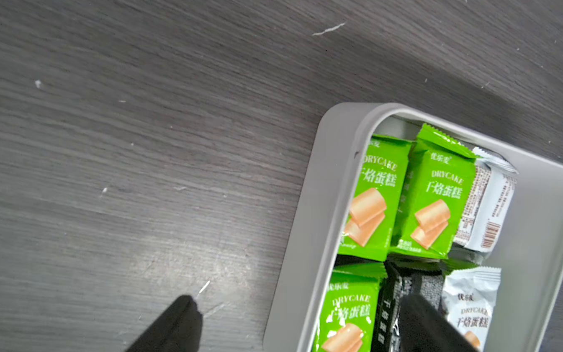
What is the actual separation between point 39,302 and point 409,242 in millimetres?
218

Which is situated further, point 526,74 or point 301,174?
point 526,74

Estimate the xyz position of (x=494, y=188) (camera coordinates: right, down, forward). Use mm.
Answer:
(166, 9, 214)

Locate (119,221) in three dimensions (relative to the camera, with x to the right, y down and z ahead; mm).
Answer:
(-91, 24, 164)

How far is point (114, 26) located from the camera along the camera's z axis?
14.3 centimetres

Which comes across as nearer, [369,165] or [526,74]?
[369,165]

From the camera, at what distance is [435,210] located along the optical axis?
0.18 metres

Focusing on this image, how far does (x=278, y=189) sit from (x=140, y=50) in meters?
0.11

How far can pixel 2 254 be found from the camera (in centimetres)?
15.2

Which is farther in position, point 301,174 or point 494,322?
point 494,322

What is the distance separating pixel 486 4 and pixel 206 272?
27.1cm

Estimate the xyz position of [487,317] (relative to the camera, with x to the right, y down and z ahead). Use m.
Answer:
(0.157, 0.100, 0.216)

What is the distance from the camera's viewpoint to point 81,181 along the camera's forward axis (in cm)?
15.5

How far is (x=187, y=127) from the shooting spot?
16.3cm

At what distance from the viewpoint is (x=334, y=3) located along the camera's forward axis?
0.558 feet

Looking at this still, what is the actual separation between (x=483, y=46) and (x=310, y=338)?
0.757ft

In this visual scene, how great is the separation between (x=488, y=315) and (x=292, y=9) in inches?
9.88

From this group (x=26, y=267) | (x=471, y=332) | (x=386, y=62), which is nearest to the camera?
(x=26, y=267)

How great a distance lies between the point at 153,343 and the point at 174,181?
102mm

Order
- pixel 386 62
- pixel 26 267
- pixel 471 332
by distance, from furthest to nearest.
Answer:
pixel 471 332, pixel 386 62, pixel 26 267

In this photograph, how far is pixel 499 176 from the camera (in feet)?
0.70

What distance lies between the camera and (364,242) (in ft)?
0.56

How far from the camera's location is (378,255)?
17.8 cm
